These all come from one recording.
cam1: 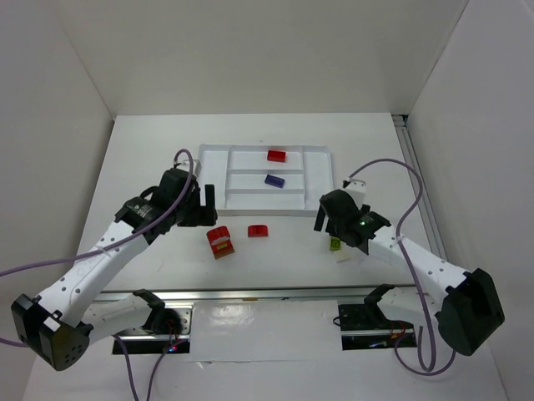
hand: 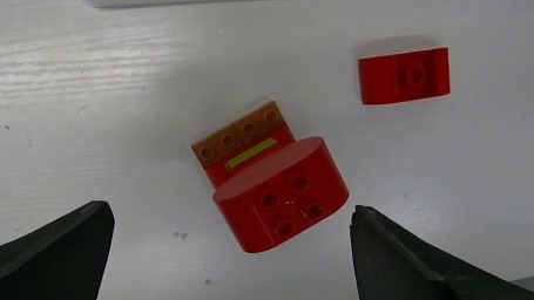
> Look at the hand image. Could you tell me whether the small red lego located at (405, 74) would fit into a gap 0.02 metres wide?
no
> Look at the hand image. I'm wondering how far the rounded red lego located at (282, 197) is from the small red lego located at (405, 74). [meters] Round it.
0.15 metres
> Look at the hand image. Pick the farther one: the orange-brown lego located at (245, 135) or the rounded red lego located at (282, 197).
the orange-brown lego
